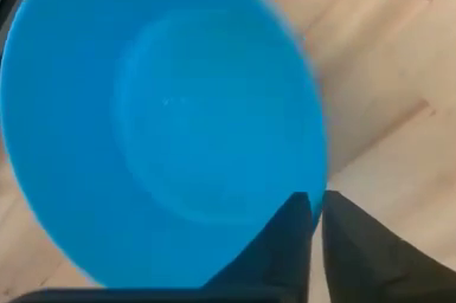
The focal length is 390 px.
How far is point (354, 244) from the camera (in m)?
0.074
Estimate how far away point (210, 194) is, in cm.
15.7
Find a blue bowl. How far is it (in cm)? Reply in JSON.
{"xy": [161, 121], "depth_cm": 15.4}
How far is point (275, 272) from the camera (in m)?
0.061
